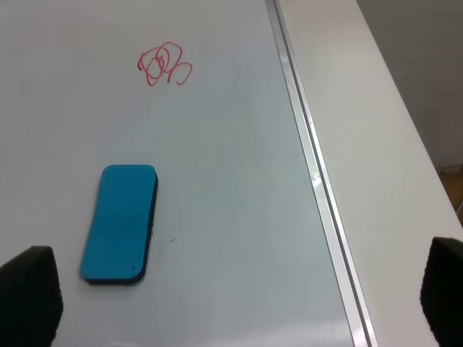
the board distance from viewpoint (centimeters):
45.3
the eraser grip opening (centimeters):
5.7
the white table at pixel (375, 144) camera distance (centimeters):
47.8
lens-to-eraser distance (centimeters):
40.7
